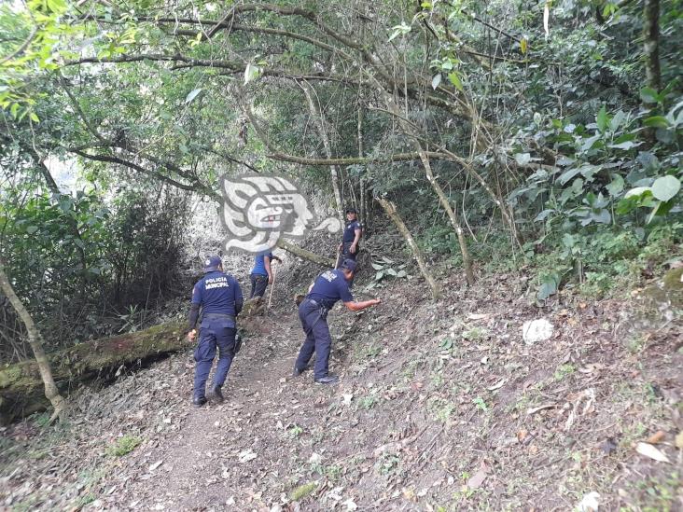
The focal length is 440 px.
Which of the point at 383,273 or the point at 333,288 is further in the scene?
the point at 383,273

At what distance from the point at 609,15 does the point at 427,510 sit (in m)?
6.41

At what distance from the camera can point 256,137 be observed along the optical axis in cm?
1085

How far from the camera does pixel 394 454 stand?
414cm

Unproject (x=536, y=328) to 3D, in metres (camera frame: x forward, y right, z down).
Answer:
(4.65, 2.08, 0.77)

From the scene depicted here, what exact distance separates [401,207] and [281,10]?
16.9 ft

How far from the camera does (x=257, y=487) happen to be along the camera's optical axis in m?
4.39

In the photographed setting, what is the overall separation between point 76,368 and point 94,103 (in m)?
4.78

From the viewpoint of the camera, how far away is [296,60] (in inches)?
332

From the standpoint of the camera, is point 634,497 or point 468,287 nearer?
point 634,497

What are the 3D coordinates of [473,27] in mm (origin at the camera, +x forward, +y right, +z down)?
(6707, 2025, -3506)

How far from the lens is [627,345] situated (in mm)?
3754

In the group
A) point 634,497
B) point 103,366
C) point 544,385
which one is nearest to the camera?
point 634,497

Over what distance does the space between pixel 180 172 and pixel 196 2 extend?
4142 mm

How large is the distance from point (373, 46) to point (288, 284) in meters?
6.11

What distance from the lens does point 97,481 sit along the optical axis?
16.0 feet

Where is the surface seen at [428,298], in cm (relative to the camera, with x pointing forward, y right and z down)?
(703, 140, 69)

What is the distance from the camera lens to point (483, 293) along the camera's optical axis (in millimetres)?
6051

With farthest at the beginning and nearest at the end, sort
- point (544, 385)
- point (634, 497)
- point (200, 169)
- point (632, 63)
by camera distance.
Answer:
point (200, 169)
point (632, 63)
point (544, 385)
point (634, 497)

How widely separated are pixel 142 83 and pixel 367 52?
15.5 feet

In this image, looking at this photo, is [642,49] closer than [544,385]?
No

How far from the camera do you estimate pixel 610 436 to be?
3.08 metres

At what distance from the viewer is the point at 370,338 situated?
6.80 m
